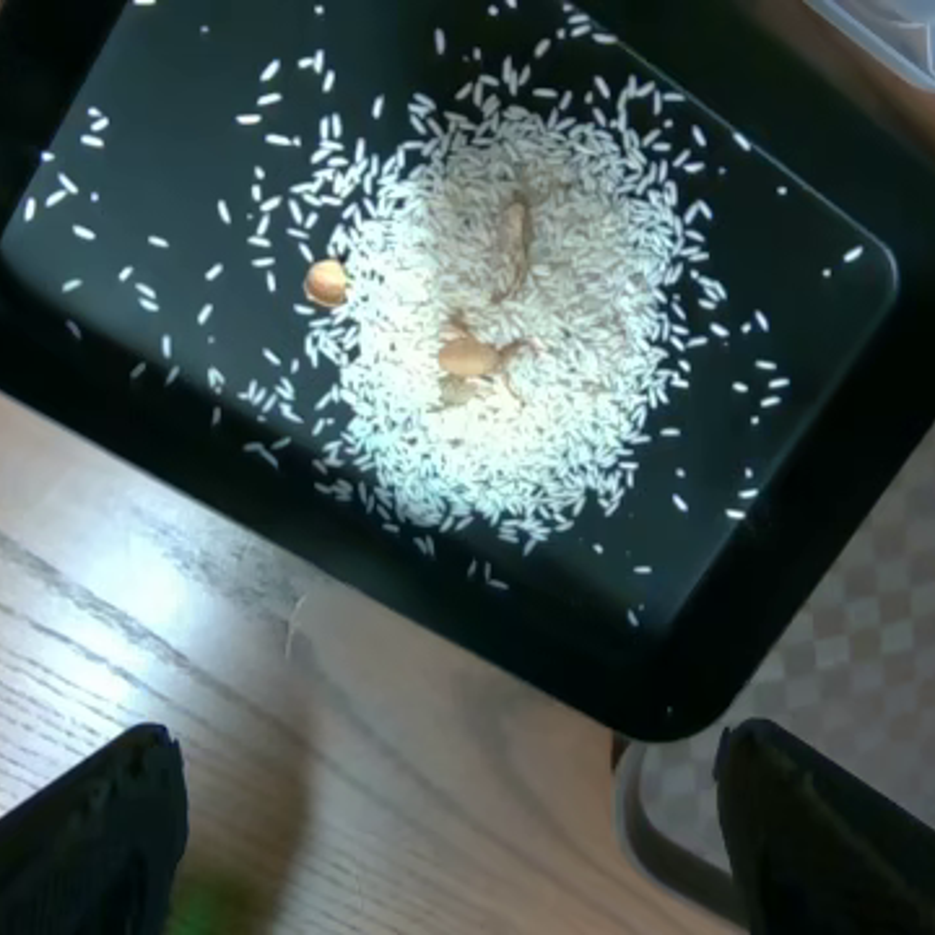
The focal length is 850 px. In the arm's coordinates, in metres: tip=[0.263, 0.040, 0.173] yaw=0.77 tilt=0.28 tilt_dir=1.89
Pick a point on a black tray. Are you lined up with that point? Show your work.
Black tray: at (886, 320)
Spot straight below the gripper: (369, 460)
Gap right in the picture ≈ 0.173 m
Gap up in the picture ≈ 0.046 m
Picture right, in the arm's axes = (cos(yaw), sin(yaw)) = (cos(0.77), sin(0.77)) = (0.718, 0.696)
Picture up, in the arm's axes = (-sin(yaw), cos(yaw)) = (-0.696, 0.718)
Move = gap right × picture right + gap up × picture up = 0.173 × (0.718, 0.696) + 0.046 × (-0.696, 0.718) = (0.092, 0.153) m
New position = tip + move = (0.263, 0.040) + (0.092, 0.153) = (0.355, 0.193) m
Distance to move = √(0.092² + 0.153²) = 0.179 m
Lined up (within 0.02 m)? 0.179 ≥ 0.02, so no
